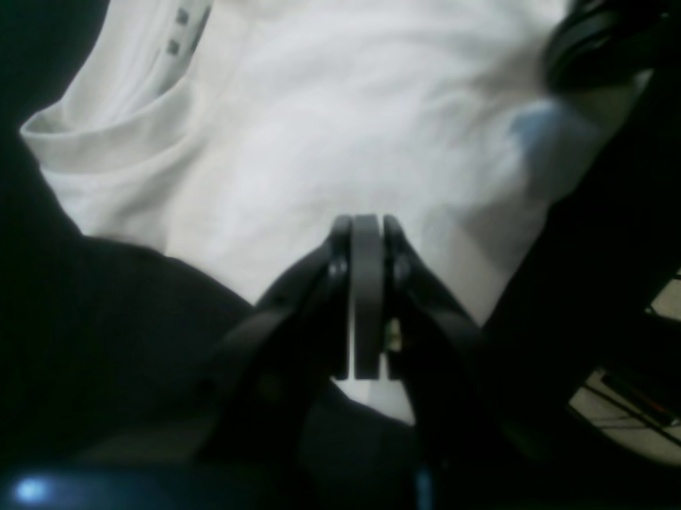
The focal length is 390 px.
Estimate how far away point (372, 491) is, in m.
0.20
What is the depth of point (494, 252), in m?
0.19
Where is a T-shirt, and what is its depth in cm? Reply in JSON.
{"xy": [341, 128], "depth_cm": 20.1}
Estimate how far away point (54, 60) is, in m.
0.24
